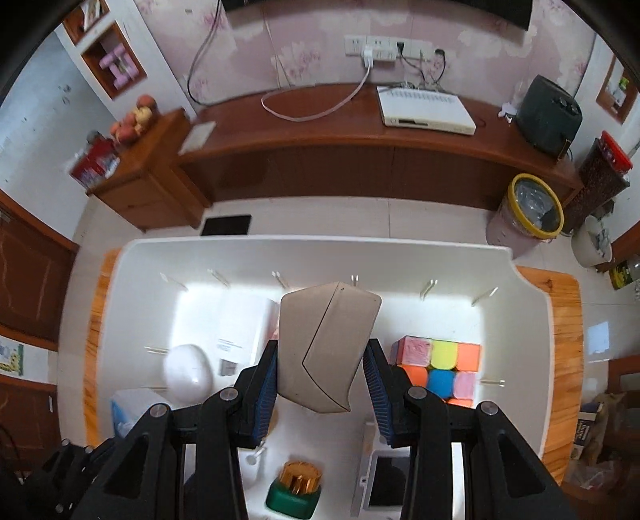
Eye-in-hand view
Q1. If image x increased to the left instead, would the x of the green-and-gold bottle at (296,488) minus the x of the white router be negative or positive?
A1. Positive.

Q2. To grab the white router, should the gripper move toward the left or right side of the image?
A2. Right.

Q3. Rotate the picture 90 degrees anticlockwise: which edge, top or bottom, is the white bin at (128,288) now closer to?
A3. Bottom.

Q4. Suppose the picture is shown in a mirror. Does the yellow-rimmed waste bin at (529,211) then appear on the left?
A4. Yes.

